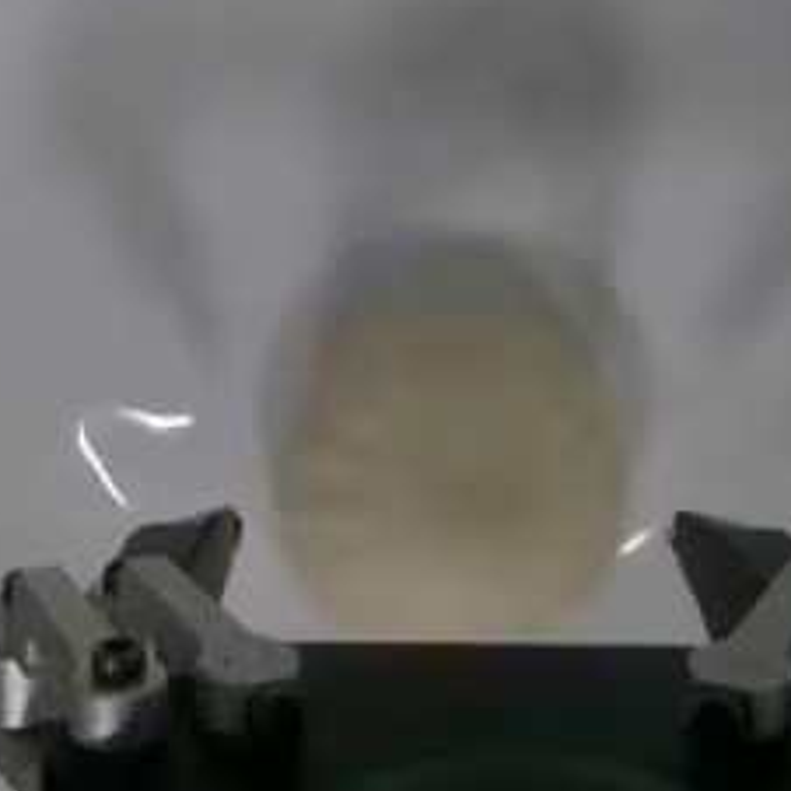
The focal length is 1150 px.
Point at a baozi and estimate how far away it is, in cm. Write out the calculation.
Position in the image: (453, 435)
Edges: (278, 441), (624, 441)
Span in pixels = 624 - 278 = 346 px
True span ≈ 8.2 cm
Depth = focal length * true span / span in pixels = 1150 * 8.2 / 346 = 27.3 cm
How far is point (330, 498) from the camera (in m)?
0.272
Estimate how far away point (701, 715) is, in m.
0.149
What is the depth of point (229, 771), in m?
0.138
